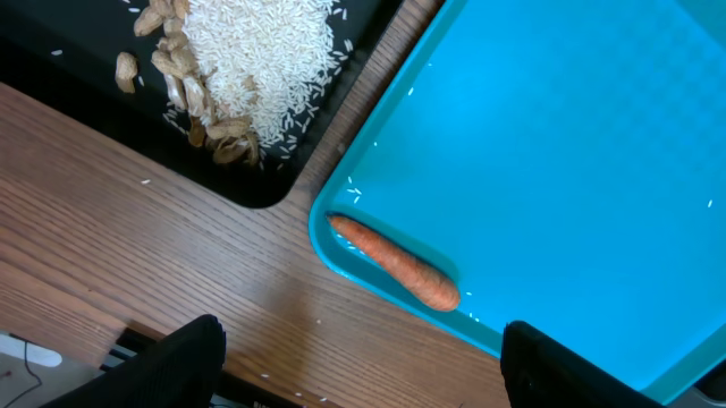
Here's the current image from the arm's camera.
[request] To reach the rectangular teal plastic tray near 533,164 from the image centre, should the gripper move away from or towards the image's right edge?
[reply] Towards.
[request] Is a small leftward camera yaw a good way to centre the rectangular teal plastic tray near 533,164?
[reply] No.
